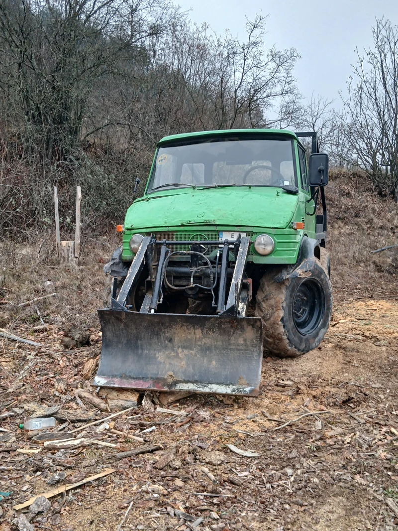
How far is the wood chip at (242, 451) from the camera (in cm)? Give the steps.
Edge pixels: (226, 444), (259, 455)
Actual span ≈ 23.3 cm
Apparent span = √((259 - 226)² + (455 - 444)²) = 35 px
Focal length ≈ 450 px
Distance from the camera = focal length × actual span / apparent span = 450 × 23.3 / 35 = 299.6 cm
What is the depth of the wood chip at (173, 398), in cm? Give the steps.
Edge pixels: (158, 396), (192, 394)
Actual span ≈ 28.8 cm
Apparent span = √((192 - 158)² + (396 - 394)²) = 34 px
Distance from the camera = focal length × actual span / apparent span = 450 × 28.8 / 34 = 381.2 cm
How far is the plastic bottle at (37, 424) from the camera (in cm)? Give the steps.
Edge pixels: (23, 425), (56, 422)
Actual span ≈ 24.9 cm
Apparent span = √((56 - 23)² + (425 - 422)²) = 33 px
Distance from the camera = focal length × actual span / apparent span = 450 × 24.9 / 33 = 339.5 cm
